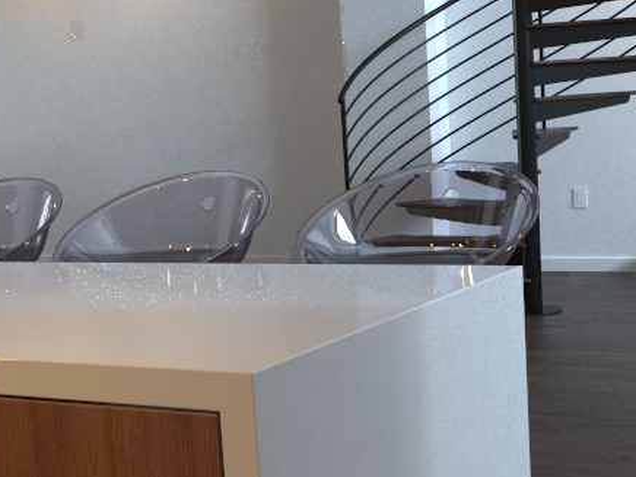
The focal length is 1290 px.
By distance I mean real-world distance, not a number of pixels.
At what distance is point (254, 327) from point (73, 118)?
8.53m

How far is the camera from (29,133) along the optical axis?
1032 cm

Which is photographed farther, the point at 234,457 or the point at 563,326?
the point at 563,326

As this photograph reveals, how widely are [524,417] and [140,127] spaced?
25.5ft

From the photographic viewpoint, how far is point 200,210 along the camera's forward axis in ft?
10.4

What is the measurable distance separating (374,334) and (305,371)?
19 centimetres

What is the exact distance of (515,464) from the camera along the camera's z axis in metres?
2.26

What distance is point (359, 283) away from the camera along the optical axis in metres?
2.19

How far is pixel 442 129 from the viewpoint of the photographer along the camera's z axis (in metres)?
8.47

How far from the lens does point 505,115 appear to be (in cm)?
837

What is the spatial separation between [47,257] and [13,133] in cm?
103

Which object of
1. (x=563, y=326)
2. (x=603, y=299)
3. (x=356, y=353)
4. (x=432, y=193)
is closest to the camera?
(x=356, y=353)

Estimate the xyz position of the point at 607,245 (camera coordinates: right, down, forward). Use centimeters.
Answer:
(181, 5, 815)

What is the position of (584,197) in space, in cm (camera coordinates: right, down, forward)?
(167, -25, 817)

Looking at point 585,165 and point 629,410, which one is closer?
point 629,410

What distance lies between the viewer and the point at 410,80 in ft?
27.3

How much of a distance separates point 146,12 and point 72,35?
732 millimetres

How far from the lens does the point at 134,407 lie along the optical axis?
160 cm

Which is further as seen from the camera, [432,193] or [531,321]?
[531,321]

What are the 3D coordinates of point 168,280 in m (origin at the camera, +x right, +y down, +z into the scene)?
(-0.28, 0.08, 2.38)

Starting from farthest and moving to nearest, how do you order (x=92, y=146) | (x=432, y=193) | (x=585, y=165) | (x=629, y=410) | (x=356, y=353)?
1. (x=92, y=146)
2. (x=585, y=165)
3. (x=629, y=410)
4. (x=432, y=193)
5. (x=356, y=353)

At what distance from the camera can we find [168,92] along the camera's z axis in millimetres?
9619

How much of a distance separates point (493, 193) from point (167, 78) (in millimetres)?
7039
